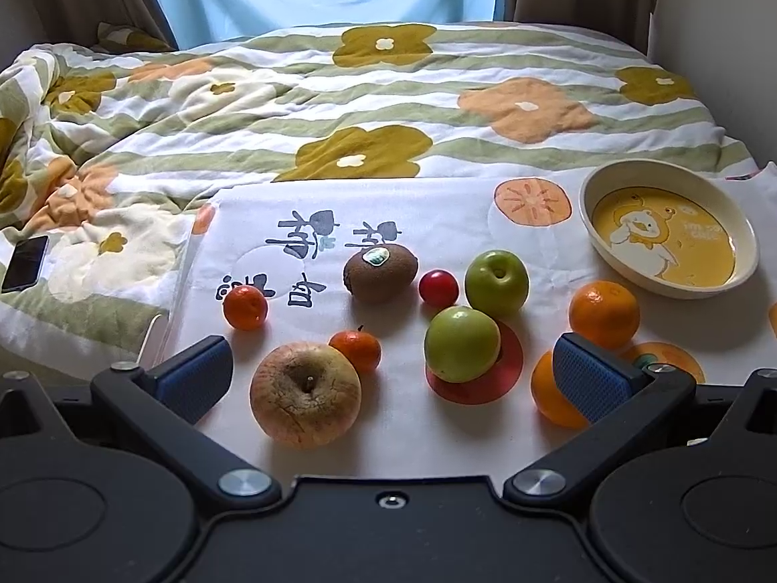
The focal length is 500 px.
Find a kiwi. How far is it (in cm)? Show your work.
Pixel: (379, 272)
Edges: (350, 292), (411, 252)
Size in the image = sqrt((411 - 350)^2 + (292 - 252)^2) = 73 px
Actual size: about 6.0 cm
Depth = focal length * actual size / size in the image = 500 * 6.0 / 73 = 41.1 cm
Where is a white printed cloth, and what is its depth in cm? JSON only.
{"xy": [401, 425], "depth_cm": 32.8}
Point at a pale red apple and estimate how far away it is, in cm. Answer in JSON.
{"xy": [306, 395], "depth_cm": 29.1}
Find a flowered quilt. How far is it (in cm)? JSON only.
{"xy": [334, 110], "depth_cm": 104.8}
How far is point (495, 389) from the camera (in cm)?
34.5
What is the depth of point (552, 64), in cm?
116.5
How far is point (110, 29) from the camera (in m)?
1.490
